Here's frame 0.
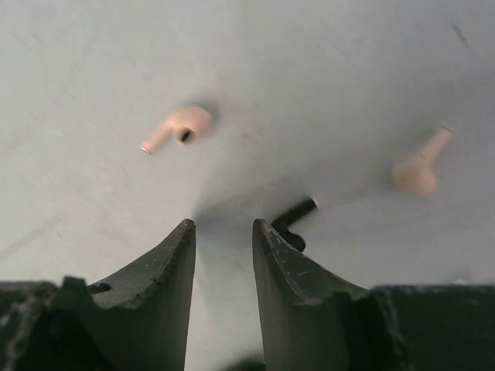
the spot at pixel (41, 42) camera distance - 12.8 cm
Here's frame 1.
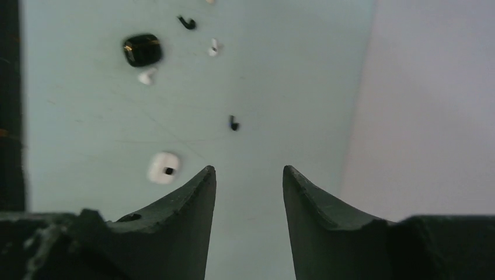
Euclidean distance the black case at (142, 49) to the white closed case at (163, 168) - 18.2 cm
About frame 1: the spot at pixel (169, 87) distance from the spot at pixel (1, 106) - 20.9 cm
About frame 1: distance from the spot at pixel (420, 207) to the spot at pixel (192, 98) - 56.4 cm
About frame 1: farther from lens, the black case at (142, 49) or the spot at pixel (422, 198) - The spot at pixel (422, 198)
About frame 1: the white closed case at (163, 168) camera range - 41.0 cm
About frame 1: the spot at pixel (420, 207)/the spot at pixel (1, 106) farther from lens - The spot at pixel (420, 207)
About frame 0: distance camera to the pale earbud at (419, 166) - 14.7 cm
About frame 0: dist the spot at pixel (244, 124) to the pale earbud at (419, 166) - 7.7 cm
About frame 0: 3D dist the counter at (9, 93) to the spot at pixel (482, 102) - 20.2 cm
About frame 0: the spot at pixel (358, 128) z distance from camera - 14.8 cm
